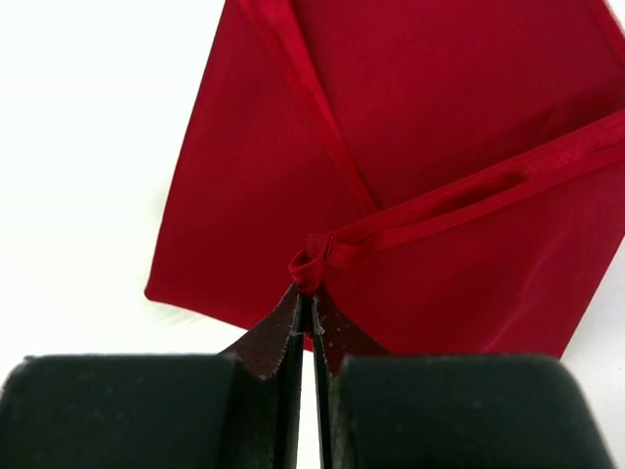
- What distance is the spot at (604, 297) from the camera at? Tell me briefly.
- It's roughly 21.3 cm from the lens.
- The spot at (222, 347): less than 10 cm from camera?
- No.
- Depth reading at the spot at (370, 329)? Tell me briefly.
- Close to 22.5 cm.
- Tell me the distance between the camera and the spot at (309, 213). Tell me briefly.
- Depth: 23.1 cm.
